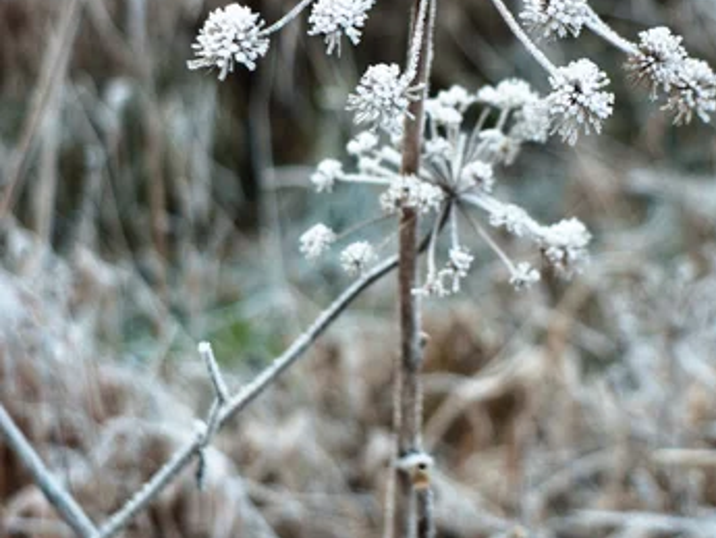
What's the length of the vector from the secondary flower head @ (457, 190) to pixel (536, 9) (millimetres)? Tell me briefly. -> That's roughly 60 millimeters.
How far is the secondary flower head @ (457, 190) from where the picture was taken (millimetres)? Tell me briefly. -> That's 368 millimeters.
Estimate depth: pixel (536, 9). [millimetres] Tell me briefly. -> Estimated at 323 millimeters.
